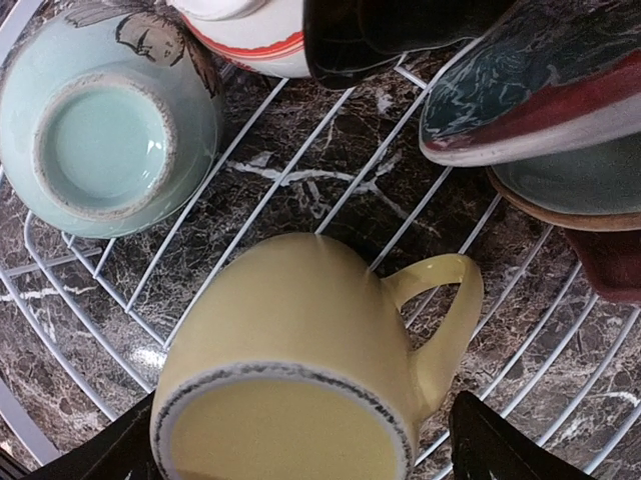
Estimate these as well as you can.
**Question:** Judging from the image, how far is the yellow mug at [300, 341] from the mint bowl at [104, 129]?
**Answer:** Approx. 9.4 cm.

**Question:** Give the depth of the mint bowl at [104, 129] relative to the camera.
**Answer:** Approx. 9.7 cm.

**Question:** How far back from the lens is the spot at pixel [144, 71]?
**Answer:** Approx. 9.8 cm.

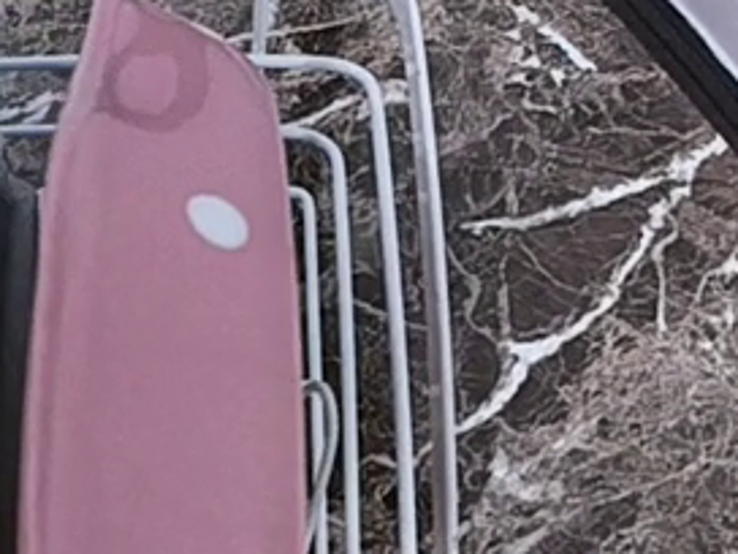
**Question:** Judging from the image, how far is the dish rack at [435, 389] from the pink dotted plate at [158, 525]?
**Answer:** Approx. 21.6 cm.

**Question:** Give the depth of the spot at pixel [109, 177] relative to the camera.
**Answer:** Approx. 9.1 cm.

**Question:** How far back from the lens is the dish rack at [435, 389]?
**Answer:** Approx. 28.9 cm.

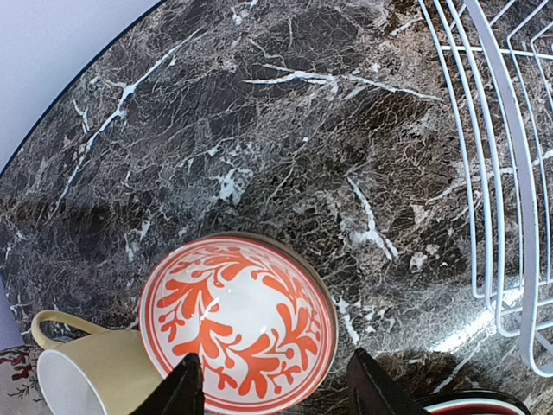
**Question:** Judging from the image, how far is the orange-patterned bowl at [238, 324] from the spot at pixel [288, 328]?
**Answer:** Approx. 3.7 cm.

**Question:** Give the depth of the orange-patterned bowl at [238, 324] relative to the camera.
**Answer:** Approx. 20.0 cm.

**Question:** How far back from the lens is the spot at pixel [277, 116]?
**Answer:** Approx. 23.5 cm.

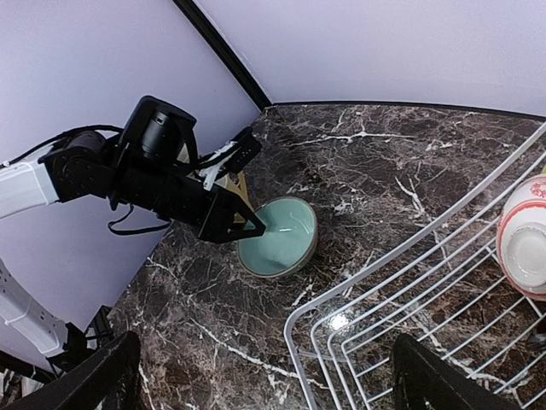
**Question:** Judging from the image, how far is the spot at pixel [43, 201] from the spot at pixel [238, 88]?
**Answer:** Approx. 63.1 cm.

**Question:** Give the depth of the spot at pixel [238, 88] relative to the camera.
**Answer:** Approx. 77.8 cm.

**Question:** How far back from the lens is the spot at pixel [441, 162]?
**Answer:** Approx. 37.0 cm.

